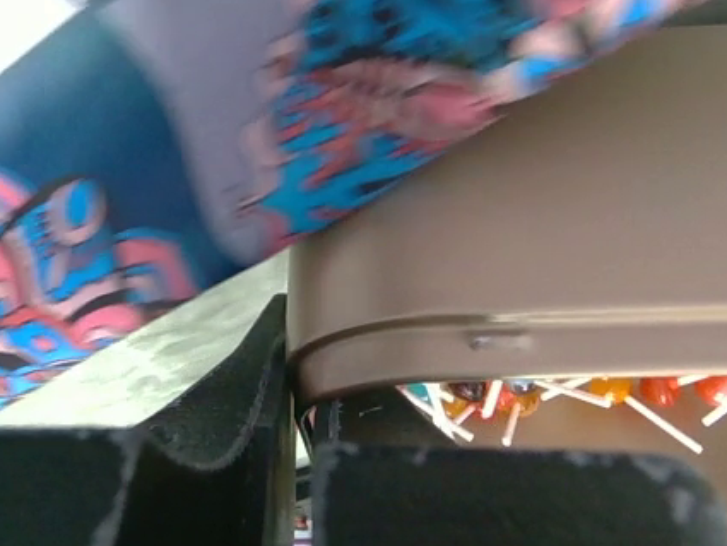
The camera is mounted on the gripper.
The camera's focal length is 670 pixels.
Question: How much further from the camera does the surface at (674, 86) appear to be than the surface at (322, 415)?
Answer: 0.026 metres

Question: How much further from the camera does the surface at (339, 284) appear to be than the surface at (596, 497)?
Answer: 0.072 metres

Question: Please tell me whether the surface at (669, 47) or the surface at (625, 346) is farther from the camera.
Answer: the surface at (669, 47)

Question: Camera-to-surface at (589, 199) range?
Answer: 0.104 metres

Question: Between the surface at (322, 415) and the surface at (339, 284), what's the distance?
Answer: 0.023 metres

